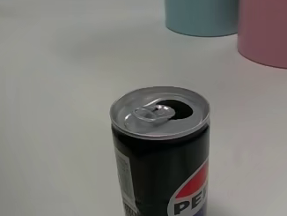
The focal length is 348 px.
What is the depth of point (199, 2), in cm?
54.9
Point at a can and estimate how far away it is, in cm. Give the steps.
Position in the image: (160, 189)
Opposite edges: (119, 178), (207, 178)
Apparent span = 207 - 119 = 88 px
Physical span: about 4.8 cm
Distance from the camera = focal length * physical span / apparent span = 348 * 4.8 / 88 = 19.0 cm
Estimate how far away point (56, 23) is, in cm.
64.3
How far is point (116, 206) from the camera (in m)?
0.26
